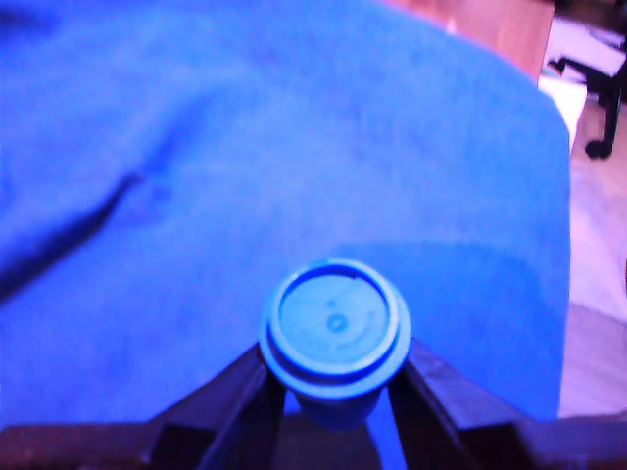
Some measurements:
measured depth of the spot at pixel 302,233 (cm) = 20.4
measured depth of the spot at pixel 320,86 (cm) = 27.4
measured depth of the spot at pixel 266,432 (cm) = 10.1
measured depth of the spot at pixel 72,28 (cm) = 31.3
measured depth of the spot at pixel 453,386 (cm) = 8.9
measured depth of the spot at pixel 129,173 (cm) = 20.9
